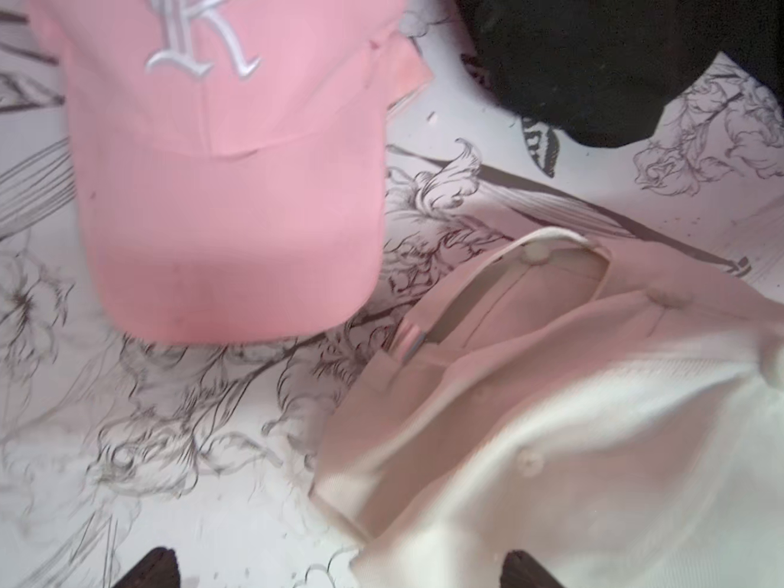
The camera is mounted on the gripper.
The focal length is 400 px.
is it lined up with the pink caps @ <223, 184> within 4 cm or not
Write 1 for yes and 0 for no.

0

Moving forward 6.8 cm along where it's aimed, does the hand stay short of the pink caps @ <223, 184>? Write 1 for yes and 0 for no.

1

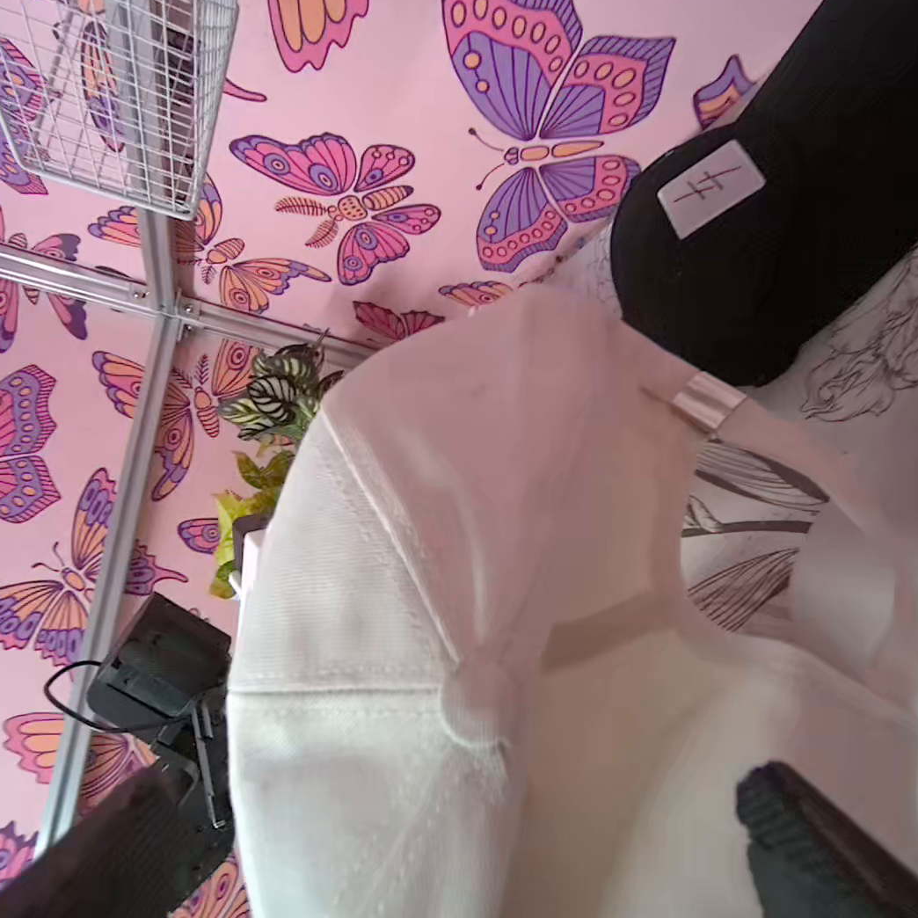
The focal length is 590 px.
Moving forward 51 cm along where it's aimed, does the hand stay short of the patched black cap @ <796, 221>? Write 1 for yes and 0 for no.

0

